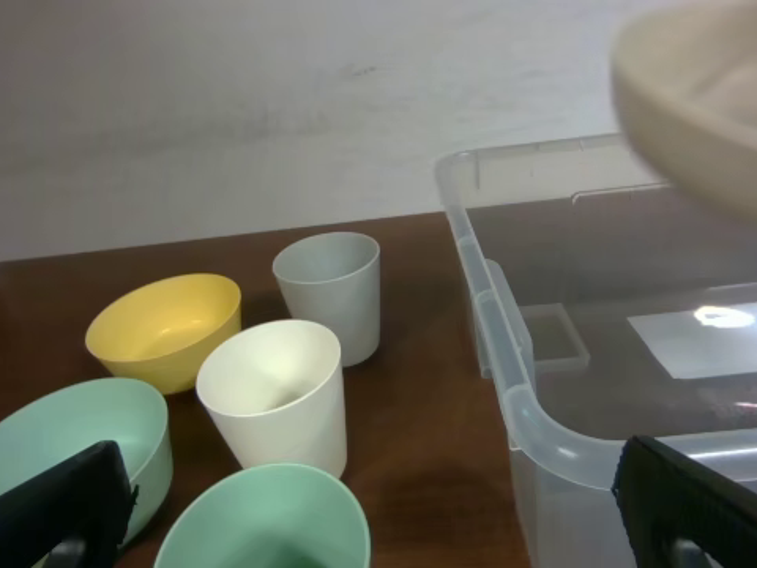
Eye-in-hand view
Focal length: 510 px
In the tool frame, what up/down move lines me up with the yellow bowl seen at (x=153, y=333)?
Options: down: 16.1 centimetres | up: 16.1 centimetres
down: 16.1 centimetres
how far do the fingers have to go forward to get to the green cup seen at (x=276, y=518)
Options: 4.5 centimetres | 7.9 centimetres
7.9 centimetres
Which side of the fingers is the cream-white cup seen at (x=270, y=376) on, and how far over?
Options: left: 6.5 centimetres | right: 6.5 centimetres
left: 6.5 centimetres
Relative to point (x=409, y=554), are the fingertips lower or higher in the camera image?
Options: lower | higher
higher
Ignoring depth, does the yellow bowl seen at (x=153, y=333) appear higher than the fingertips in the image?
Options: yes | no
yes
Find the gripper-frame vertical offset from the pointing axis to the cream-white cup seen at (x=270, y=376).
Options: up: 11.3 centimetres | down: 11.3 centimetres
down: 11.3 centimetres
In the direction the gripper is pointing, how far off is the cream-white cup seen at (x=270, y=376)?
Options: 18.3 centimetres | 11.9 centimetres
18.3 centimetres
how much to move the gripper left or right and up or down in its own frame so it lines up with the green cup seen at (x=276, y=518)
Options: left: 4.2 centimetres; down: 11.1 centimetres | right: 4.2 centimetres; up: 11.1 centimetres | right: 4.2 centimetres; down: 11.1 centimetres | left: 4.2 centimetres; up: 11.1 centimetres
left: 4.2 centimetres; down: 11.1 centimetres
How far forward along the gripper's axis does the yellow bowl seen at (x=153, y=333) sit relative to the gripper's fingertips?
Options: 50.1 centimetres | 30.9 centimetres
30.9 centimetres
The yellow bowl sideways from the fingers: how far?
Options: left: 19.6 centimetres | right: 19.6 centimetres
left: 19.6 centimetres
